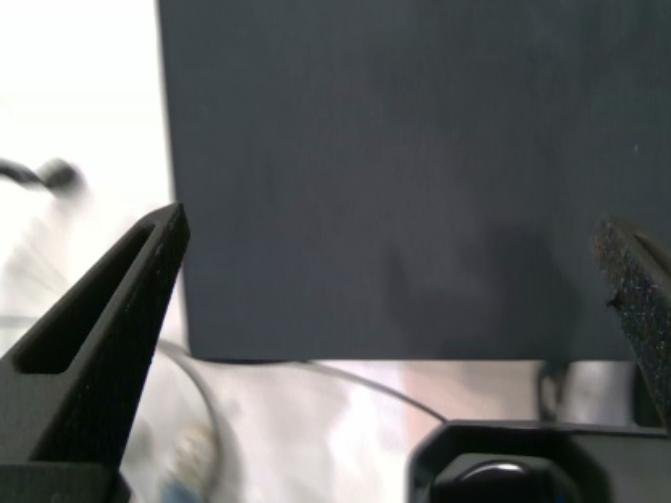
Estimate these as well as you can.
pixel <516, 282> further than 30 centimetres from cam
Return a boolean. True
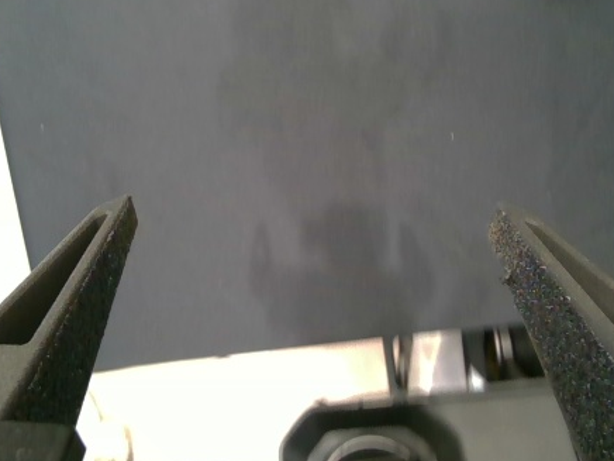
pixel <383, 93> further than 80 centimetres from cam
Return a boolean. False
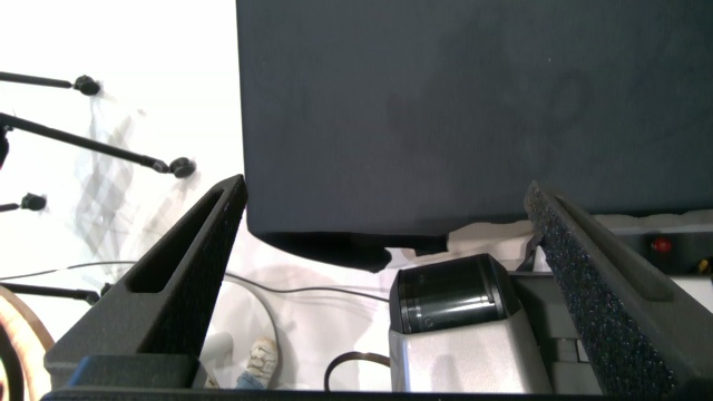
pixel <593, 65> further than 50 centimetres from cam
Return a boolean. False
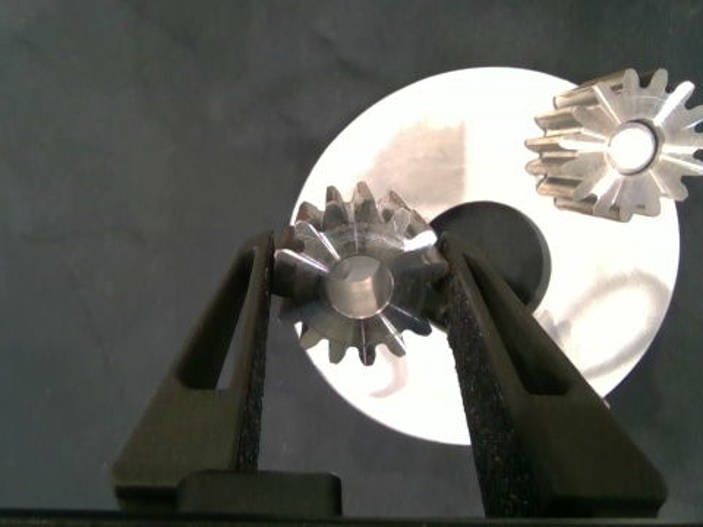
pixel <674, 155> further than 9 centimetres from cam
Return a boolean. True
